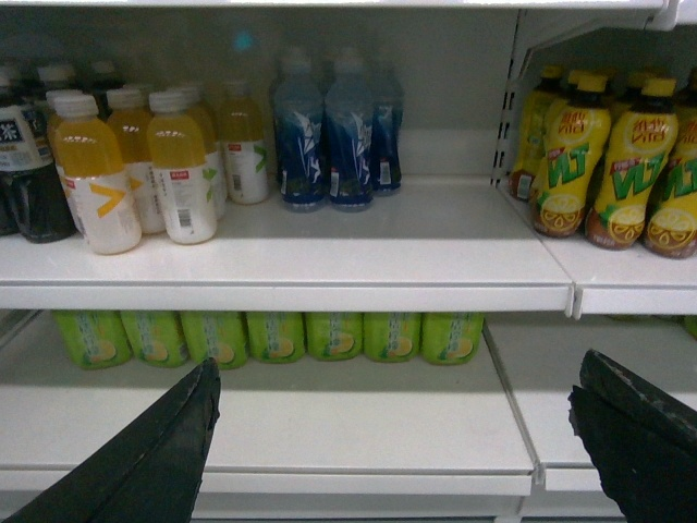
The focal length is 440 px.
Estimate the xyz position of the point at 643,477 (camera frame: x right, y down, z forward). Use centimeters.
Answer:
(5.3, 3.8, 7.8)

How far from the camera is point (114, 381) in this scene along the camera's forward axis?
71.4 cm

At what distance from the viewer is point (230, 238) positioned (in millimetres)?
592

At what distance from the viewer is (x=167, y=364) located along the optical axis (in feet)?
2.415

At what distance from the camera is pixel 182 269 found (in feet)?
1.697

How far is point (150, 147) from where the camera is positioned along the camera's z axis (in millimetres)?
523

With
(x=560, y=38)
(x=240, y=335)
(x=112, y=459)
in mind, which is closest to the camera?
(x=112, y=459)

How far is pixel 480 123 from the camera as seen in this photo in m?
0.742

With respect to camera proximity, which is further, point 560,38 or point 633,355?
point 633,355

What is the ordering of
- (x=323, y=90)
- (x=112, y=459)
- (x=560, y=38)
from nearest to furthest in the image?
(x=112, y=459) < (x=560, y=38) < (x=323, y=90)

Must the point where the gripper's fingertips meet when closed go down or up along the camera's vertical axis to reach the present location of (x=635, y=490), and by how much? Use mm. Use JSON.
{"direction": "down", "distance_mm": 19}

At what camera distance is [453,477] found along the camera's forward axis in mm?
580

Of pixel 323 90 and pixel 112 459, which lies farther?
pixel 323 90

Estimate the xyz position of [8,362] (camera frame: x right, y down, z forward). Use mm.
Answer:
(-610, 167, 760)

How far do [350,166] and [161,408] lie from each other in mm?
592

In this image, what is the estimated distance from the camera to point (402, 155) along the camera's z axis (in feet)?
2.526

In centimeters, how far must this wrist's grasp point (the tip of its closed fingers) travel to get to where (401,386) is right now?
63.2

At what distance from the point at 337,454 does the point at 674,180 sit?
55.3cm

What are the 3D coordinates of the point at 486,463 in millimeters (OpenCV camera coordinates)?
(178, 265, 584)

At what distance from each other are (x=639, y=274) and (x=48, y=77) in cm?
78.7

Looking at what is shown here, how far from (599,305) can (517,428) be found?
0.795ft

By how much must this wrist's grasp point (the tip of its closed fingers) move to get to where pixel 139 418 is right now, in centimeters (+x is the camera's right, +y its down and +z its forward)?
(-4.8, 0.4, -2.3)

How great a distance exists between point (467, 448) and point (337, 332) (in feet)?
0.863

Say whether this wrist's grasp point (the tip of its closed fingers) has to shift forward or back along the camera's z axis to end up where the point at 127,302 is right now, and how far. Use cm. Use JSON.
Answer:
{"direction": "forward", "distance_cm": 39.7}

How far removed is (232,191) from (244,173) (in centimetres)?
3.7

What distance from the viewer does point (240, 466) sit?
58.6 cm
